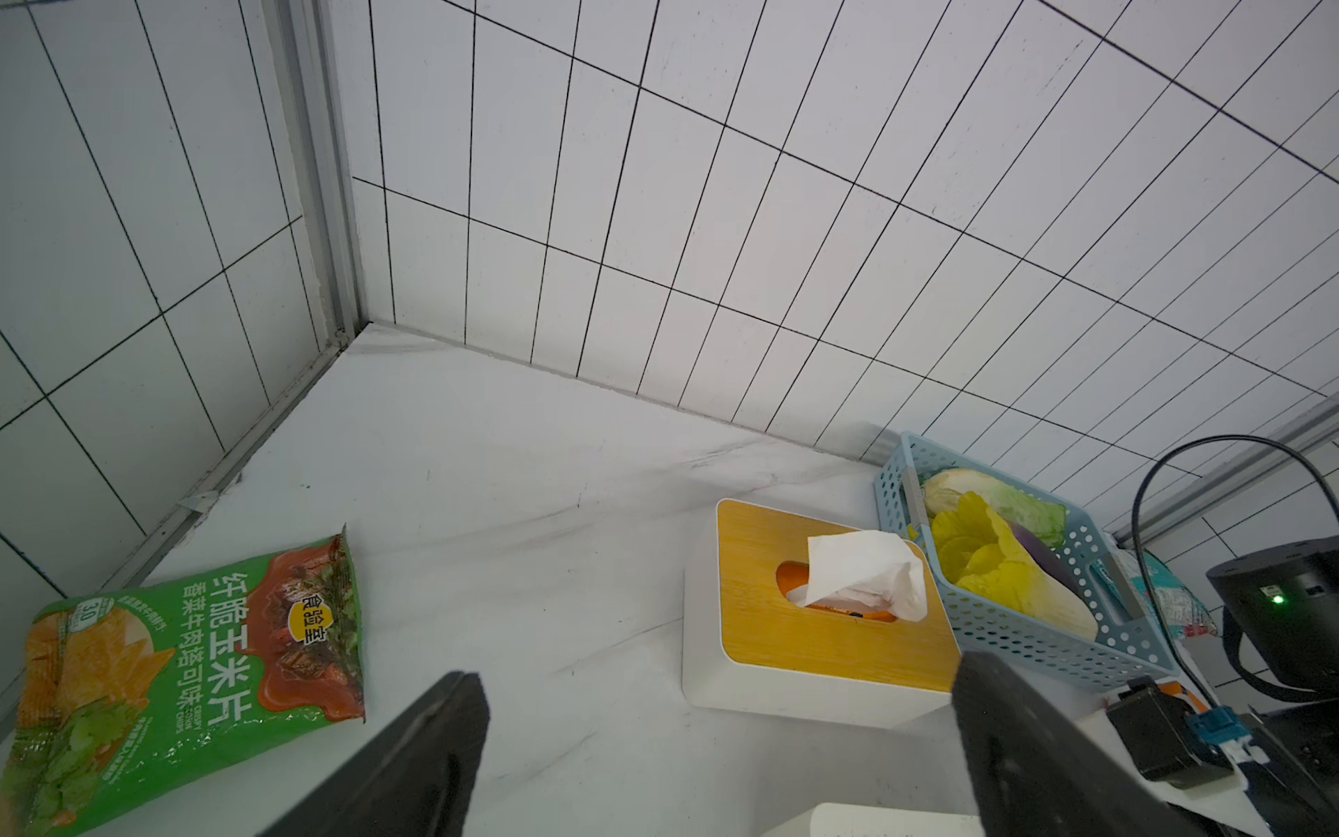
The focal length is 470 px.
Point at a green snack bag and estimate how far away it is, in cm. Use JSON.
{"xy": [178, 675], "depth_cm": 25.5}
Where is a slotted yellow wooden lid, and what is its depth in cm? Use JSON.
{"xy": [774, 635], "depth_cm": 33.1}
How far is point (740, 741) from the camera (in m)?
0.37
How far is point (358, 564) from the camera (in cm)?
35.3
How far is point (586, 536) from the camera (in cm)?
43.7
